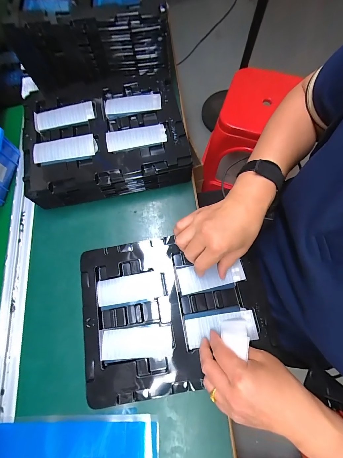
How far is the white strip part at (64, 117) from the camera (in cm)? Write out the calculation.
Edges: (34, 124), (93, 110)
True span ~ 10.9 cm
Span in pixels = sqrt((93 - 34)**2 + (124 - 110)**2) = 61 px
Focal length ~ 220 px
Distance from the camera = focal length * true span / span in pixels = 220 * 10.9 / 61 = 39.3 cm
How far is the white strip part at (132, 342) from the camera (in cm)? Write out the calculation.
Edges: (101, 344), (172, 341)
True span ~ 10.3 cm
Span in pixels = sqrt((172 - 101)**2 + (344 - 341)**2) = 71 px
Distance from the camera = focal length * true span / span in pixels = 220 * 10.3 / 71 = 31.9 cm
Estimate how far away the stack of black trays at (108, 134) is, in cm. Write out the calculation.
Edges: (23, 156), (184, 127)
True span ~ 30.6 cm
Span in pixels = sqrt((184 - 23)**2 + (156 - 127)**2) = 164 px
Distance from the camera = focal length * true span / span in pixels = 220 * 30.6 / 164 = 41.0 cm
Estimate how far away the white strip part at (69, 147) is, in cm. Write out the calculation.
Edges: (33, 156), (97, 145)
True span ~ 11.0 cm
Span in pixels = sqrt((97 - 33)**2 + (156 - 145)**2) = 65 px
Distance from the camera = focal length * true span / span in pixels = 220 * 11.0 / 65 = 37.2 cm
